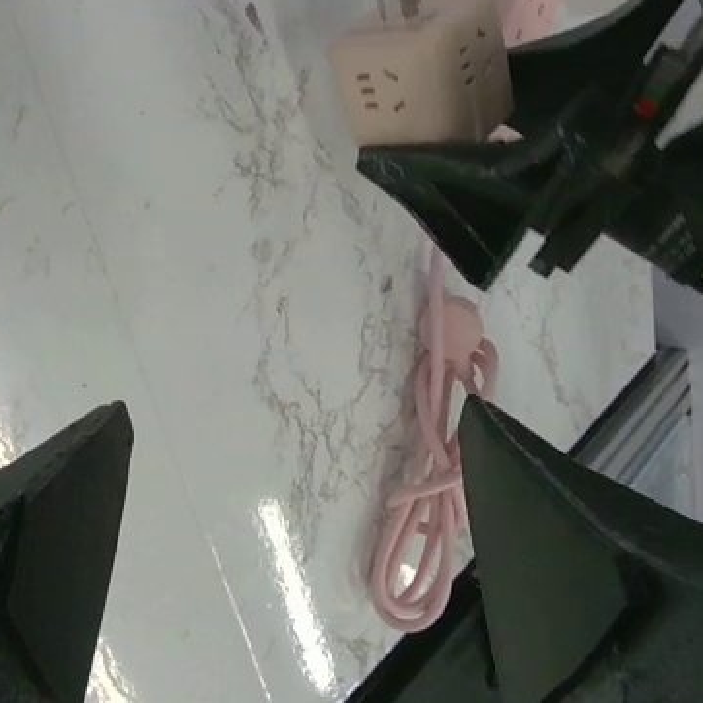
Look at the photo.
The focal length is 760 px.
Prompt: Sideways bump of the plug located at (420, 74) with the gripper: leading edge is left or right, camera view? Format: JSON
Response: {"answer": "right"}

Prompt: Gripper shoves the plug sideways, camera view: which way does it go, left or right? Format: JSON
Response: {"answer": "right"}

